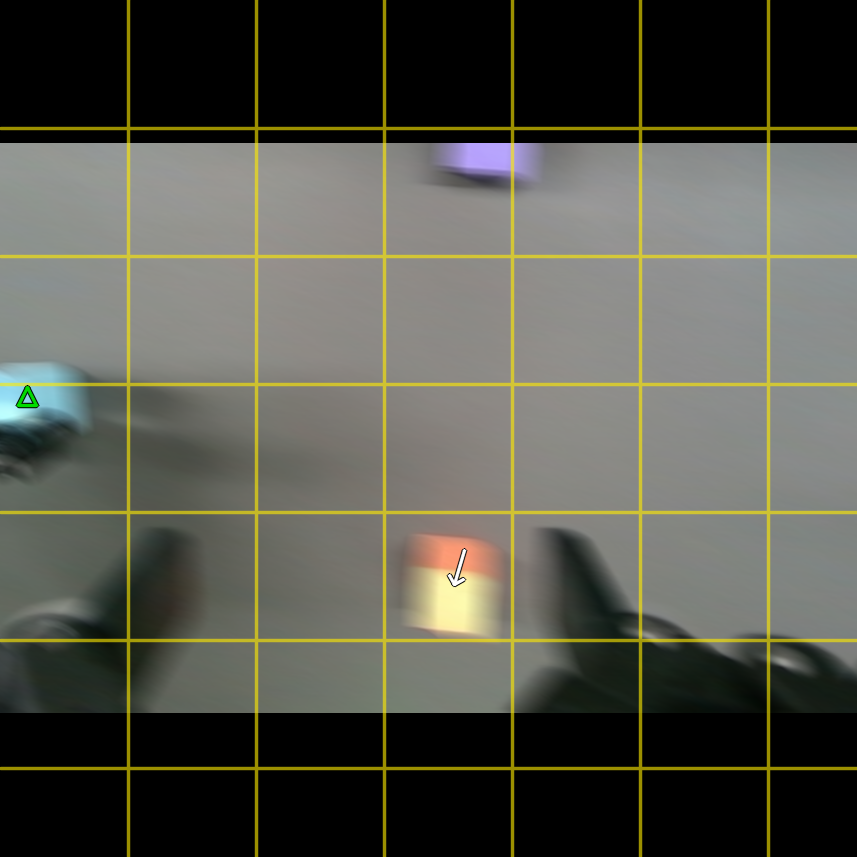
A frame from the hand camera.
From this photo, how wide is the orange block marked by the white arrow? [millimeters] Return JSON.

{"answer_mm": 63}

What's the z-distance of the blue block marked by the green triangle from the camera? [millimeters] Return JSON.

{"answer_mm": 568}

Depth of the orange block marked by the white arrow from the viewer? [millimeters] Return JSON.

{"answer_mm": 556}

